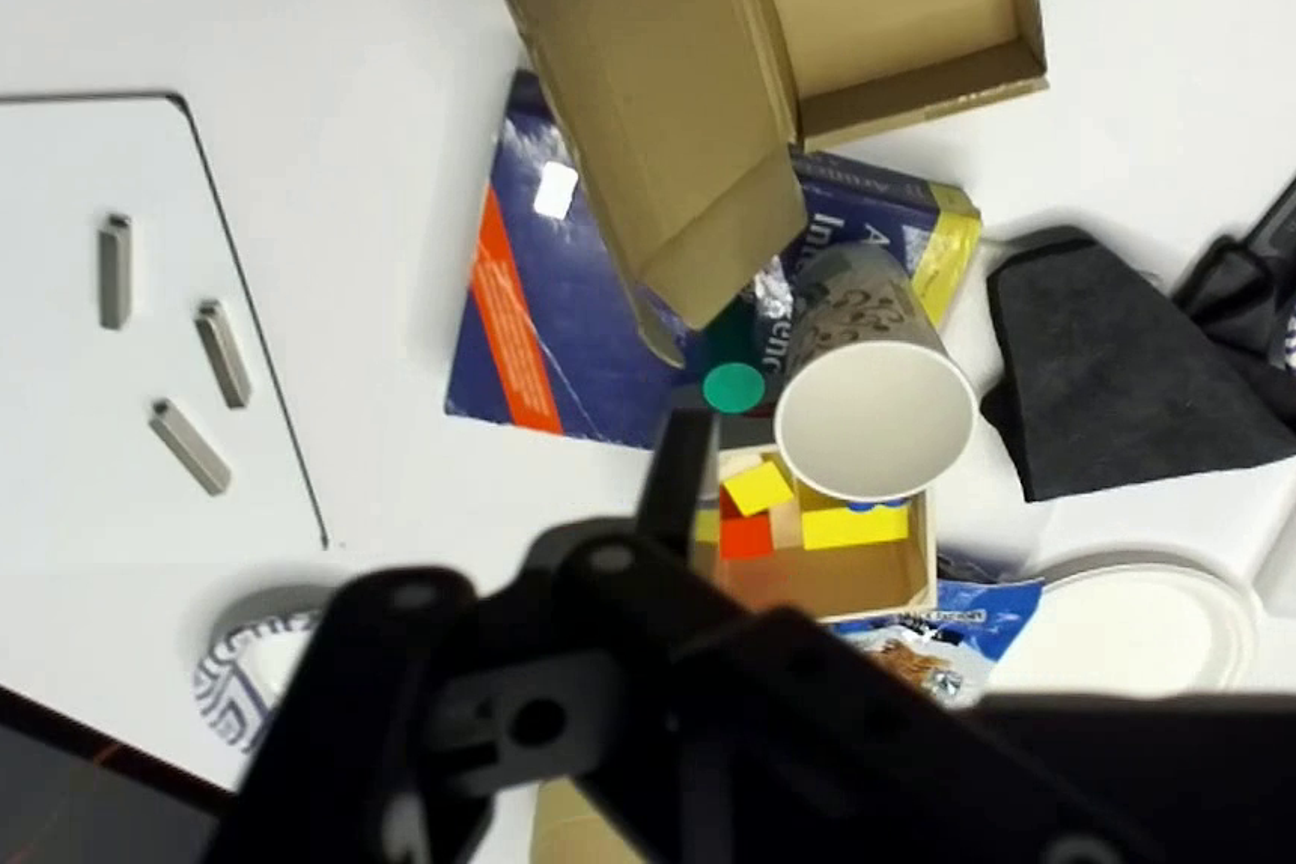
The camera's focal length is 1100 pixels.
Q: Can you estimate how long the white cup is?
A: Looks like 4.4 inches.
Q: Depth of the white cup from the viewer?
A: Approximately 19.0 inches.
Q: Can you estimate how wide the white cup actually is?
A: Approximately 3.1 inches.
